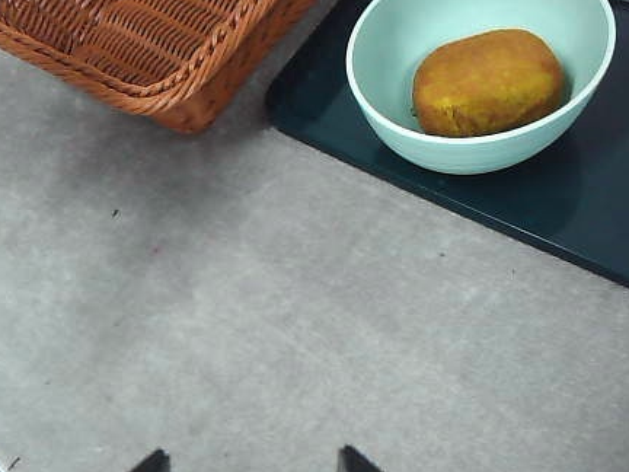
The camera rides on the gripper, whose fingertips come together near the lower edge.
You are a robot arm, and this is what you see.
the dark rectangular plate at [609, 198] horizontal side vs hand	Right.
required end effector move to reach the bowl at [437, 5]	Right by 10 cm, up by 10 cm, forward by 29 cm.
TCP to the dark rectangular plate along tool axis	21 cm.
